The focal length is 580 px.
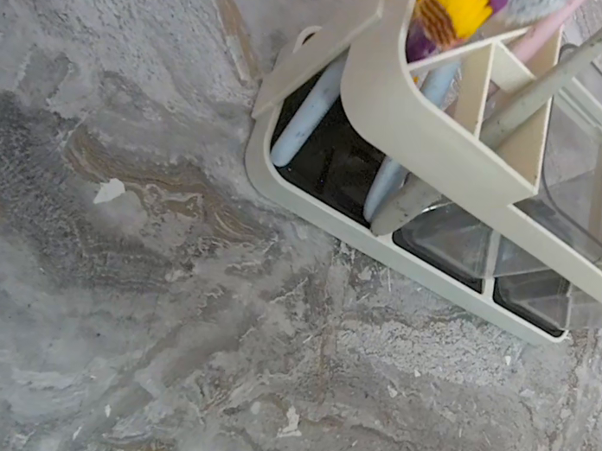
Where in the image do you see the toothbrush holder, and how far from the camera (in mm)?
(381, 70), 188 mm

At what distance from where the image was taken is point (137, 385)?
24.0cm

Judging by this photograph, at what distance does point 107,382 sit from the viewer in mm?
236

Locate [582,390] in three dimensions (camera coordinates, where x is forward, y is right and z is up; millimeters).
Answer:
(371, 198, -110)

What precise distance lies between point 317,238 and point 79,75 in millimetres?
113

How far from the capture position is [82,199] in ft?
0.81

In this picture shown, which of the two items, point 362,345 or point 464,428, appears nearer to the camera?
point 362,345

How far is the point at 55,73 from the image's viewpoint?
0.823ft

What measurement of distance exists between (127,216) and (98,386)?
62mm

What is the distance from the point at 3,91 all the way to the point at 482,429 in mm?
269

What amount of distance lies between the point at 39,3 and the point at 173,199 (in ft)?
0.26

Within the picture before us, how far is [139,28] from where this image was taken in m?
0.27

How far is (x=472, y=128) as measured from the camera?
19.7cm

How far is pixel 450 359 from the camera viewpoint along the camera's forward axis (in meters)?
0.32

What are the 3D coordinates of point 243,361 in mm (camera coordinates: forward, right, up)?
(261, -23, -57)

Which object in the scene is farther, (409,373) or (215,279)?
(409,373)

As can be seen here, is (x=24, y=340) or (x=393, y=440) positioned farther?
(x=393, y=440)

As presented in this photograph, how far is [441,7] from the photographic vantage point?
0.13m
